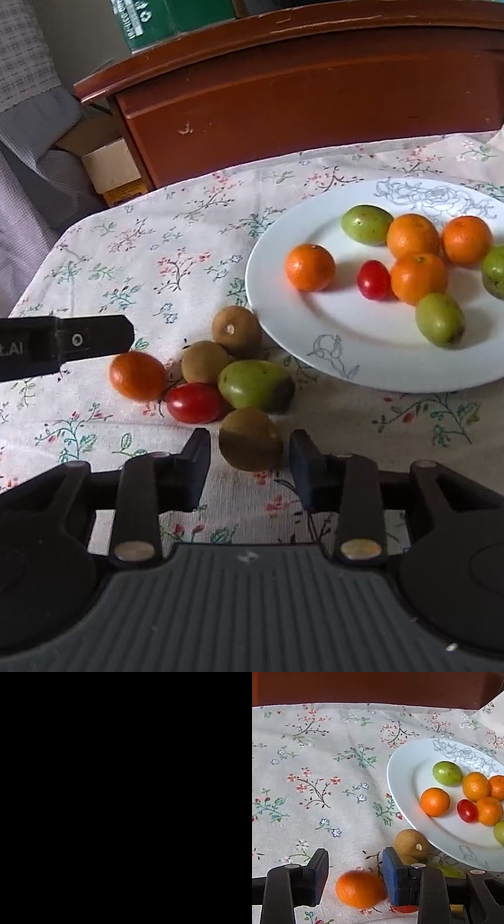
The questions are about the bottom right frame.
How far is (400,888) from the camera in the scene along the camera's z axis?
10.6 centimetres

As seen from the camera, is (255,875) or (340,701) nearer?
(255,875)

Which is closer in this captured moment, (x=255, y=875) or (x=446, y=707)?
(x=255, y=875)

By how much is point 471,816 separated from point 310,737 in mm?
206

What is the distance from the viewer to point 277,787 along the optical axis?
25.1 cm

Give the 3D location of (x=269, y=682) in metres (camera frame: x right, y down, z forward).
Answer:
(-0.138, -0.150, 0.308)

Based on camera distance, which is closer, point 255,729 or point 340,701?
point 255,729

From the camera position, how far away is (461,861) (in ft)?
0.72

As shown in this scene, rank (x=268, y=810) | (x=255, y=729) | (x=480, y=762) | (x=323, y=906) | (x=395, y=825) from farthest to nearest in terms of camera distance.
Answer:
(x=480, y=762)
(x=255, y=729)
(x=395, y=825)
(x=268, y=810)
(x=323, y=906)

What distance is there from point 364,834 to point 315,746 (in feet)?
0.43

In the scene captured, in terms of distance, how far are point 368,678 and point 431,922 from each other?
13.82 inches

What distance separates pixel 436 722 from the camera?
424mm

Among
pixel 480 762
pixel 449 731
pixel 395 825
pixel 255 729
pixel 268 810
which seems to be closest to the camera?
pixel 268 810

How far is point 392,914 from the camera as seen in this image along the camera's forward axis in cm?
18.9

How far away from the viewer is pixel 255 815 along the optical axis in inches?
8.74

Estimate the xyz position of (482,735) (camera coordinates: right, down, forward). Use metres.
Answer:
(0.176, -0.102, 0.423)

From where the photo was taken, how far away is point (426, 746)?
1.117 ft

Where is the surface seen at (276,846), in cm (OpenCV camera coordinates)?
(-8.2, 4.0, 20.7)

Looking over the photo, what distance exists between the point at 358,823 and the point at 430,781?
10.8 cm

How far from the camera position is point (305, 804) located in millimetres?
246

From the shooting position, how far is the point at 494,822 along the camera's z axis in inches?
10.33

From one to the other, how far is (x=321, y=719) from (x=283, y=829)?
0.18 meters

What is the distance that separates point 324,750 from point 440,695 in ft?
0.75
